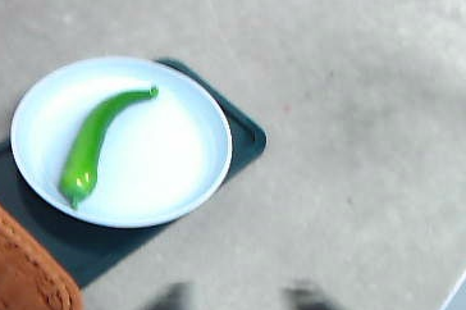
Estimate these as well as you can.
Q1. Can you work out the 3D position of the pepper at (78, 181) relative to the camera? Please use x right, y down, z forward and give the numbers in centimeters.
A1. [-14.1, -0.1, 51.0]

